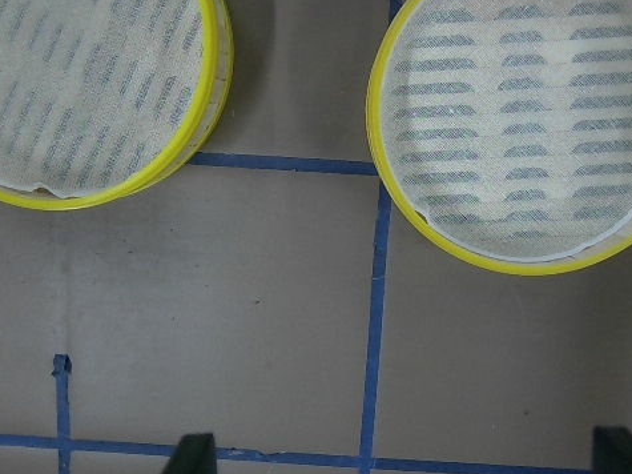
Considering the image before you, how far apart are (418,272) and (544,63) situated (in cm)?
17.7

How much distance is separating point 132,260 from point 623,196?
14.49 inches

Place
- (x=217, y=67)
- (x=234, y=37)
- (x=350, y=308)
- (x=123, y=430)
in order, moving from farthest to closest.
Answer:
(x=123, y=430) > (x=350, y=308) > (x=234, y=37) > (x=217, y=67)

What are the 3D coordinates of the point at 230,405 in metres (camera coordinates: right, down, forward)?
(-0.068, 0.135, 0.506)

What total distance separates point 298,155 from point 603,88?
0.222m

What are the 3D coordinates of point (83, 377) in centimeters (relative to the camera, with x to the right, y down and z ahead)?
(-18.6, 11.2, 51.0)

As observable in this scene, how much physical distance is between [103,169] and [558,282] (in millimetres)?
348

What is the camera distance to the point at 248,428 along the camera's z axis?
0.508 meters

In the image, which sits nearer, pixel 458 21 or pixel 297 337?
pixel 458 21

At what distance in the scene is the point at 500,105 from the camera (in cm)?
42.3

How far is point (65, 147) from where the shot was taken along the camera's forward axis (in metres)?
0.447

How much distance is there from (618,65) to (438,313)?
0.726ft

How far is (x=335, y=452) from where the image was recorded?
50.7 centimetres

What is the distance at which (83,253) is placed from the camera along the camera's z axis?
49.1 cm

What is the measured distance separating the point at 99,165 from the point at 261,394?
0.706ft

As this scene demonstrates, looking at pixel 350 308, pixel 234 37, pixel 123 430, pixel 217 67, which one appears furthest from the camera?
pixel 123 430

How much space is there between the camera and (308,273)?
48.2 centimetres

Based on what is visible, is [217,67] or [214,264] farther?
[214,264]

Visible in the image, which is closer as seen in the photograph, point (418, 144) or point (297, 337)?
point (418, 144)

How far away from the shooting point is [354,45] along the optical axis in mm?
448

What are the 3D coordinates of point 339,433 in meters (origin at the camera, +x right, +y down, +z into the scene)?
(0.020, 0.159, 0.504)

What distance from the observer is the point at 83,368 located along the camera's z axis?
0.508 m

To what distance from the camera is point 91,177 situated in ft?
1.473
